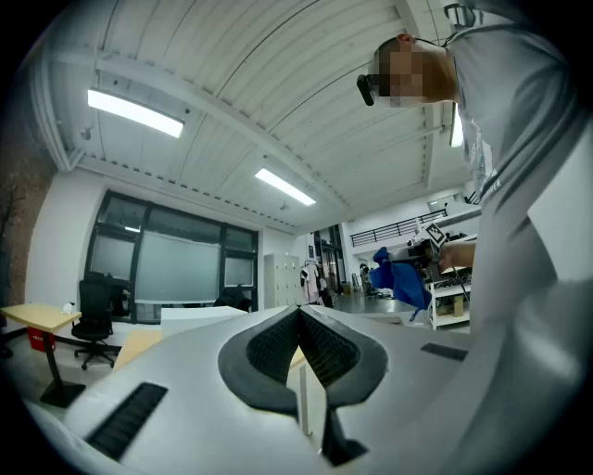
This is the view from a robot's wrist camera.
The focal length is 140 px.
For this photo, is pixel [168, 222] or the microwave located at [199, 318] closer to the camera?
The microwave located at [199, 318]
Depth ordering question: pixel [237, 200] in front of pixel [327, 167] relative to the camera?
No
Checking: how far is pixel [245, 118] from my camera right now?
About 1.25 m
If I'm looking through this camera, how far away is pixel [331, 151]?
About 1.88 m
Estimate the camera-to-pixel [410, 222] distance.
About 6.35 m
